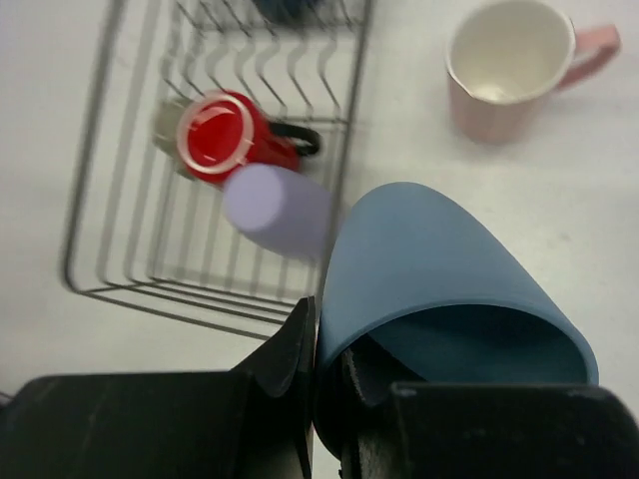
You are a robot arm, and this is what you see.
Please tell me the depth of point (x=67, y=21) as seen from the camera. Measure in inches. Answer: Roughly 21.6 inches.
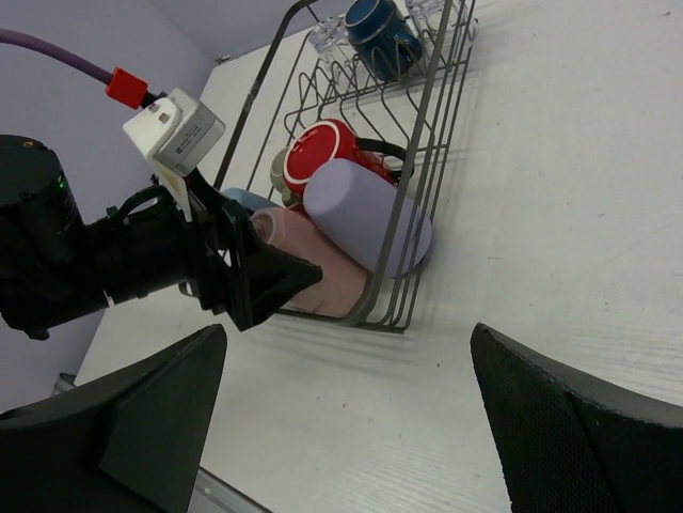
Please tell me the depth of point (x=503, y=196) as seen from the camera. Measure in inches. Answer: Roughly 15.1 inches.
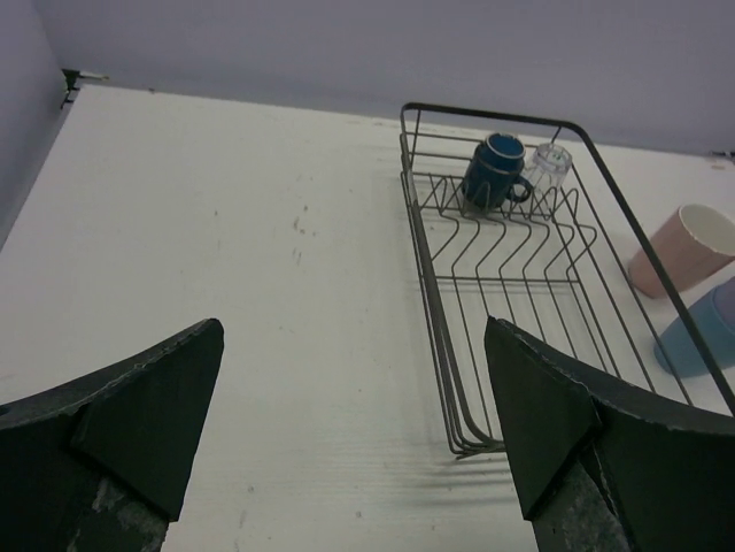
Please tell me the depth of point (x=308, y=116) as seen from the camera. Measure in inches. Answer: Roughly 26.4 inches.
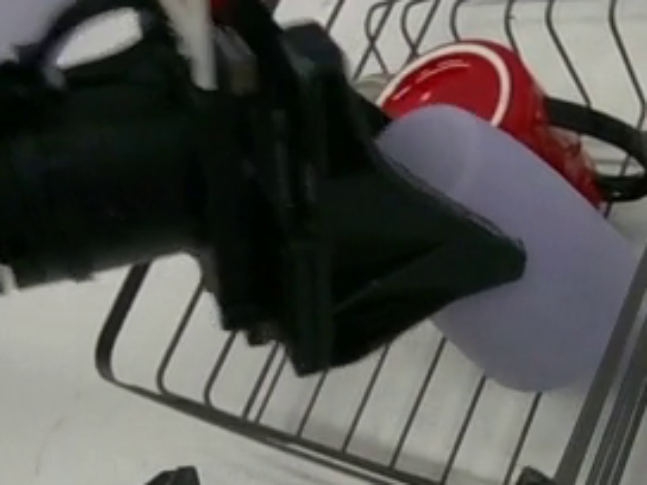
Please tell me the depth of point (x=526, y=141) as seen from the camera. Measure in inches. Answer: Roughly 15.0 inches.
